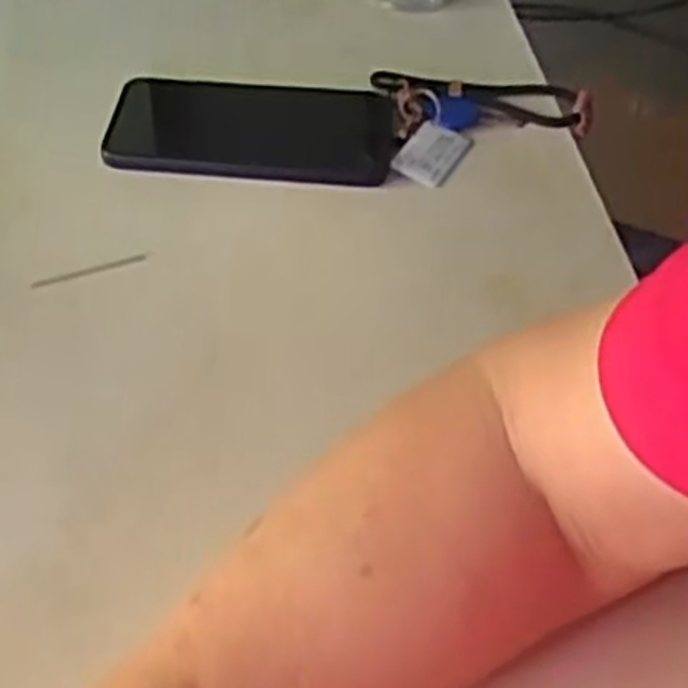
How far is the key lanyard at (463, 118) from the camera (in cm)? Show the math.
Endpoints: (371, 87), (591, 105)
Real span ≈ 13.1 cm
Span in pixels = √((591 - 371)² + (105 - 87)²) = 221 px
Focal length ≈ 1050 px
Distance from the camera = focal length · real span / span in pixels = 1050 · 13.1 / 221 = 62.2 cm
